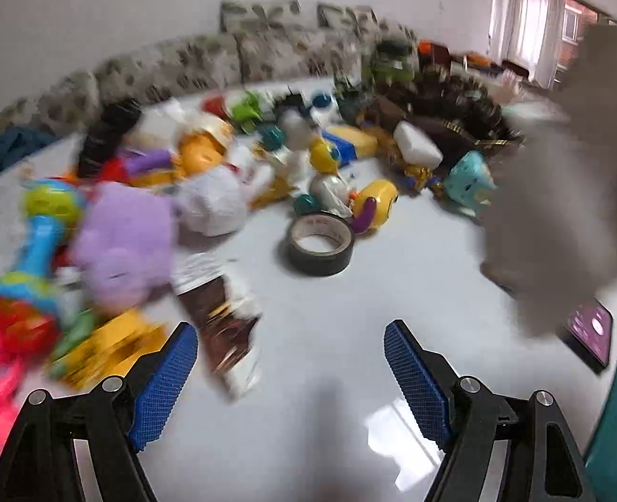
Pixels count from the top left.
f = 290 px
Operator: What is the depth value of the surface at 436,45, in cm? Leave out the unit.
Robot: 202.4
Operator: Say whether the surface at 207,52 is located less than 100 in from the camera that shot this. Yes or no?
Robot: yes
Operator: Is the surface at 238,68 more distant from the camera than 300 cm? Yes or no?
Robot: no
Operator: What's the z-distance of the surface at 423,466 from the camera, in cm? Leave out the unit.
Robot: 11.3
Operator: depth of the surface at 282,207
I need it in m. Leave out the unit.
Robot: 0.259
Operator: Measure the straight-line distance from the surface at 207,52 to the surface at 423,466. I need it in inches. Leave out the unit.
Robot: 66.6
